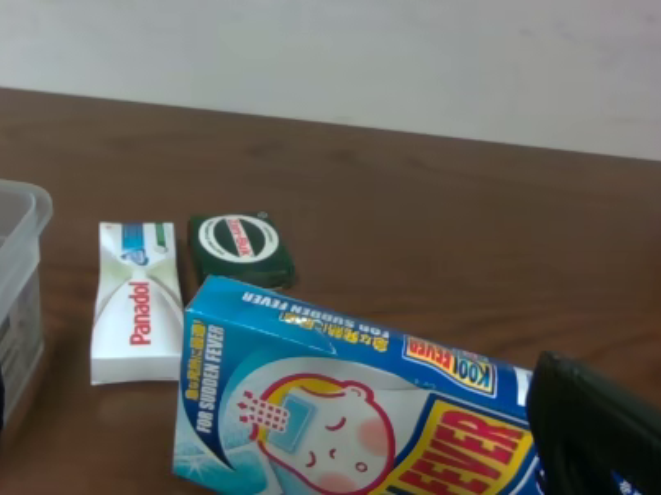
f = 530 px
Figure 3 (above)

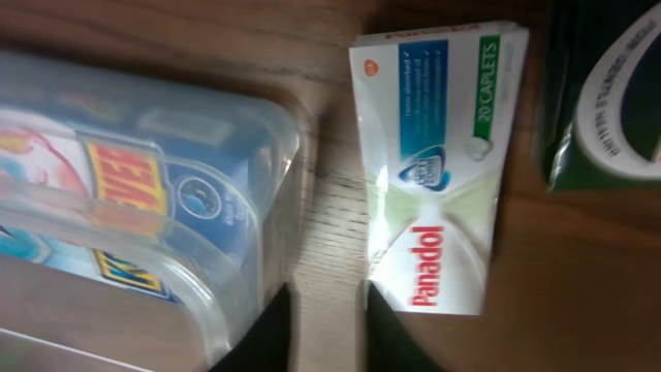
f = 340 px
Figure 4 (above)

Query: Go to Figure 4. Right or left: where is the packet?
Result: right
